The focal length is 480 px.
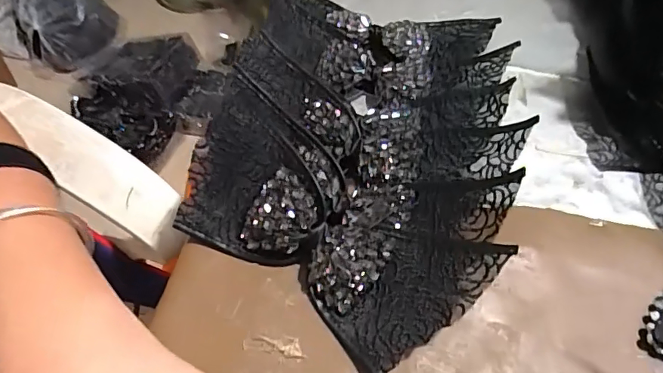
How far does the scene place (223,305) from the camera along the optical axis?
28.4 centimetres

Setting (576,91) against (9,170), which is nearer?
(9,170)

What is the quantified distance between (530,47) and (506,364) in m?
0.294

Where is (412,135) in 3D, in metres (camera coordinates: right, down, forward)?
(0.057, -0.035, 0.333)

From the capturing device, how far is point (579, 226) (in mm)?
324

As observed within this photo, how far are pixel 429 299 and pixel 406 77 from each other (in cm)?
18.7

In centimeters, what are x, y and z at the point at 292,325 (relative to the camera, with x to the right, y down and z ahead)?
(-2.3, 8.2, 27.9)

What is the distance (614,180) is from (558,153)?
0.045 metres

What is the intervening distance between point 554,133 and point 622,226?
90 millimetres

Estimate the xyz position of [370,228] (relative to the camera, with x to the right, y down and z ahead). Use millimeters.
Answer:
(25, 27, 295)

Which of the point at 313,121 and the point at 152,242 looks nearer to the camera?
the point at 313,121

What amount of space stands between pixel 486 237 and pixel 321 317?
0.355 feet

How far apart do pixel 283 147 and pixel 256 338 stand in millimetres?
119

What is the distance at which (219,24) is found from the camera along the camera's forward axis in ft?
5.275

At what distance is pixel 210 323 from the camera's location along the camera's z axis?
0.279 meters

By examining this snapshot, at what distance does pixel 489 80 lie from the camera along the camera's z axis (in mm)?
366

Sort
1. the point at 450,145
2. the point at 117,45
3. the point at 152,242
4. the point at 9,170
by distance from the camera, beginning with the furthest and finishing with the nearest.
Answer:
the point at 117,45, the point at 152,242, the point at 450,145, the point at 9,170

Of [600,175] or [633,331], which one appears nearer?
[633,331]

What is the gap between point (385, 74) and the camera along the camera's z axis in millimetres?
379

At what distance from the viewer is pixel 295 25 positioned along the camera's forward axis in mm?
416

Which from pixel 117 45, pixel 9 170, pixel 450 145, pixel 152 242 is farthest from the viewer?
pixel 117 45

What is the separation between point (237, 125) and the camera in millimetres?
311

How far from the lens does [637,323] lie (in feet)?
0.932
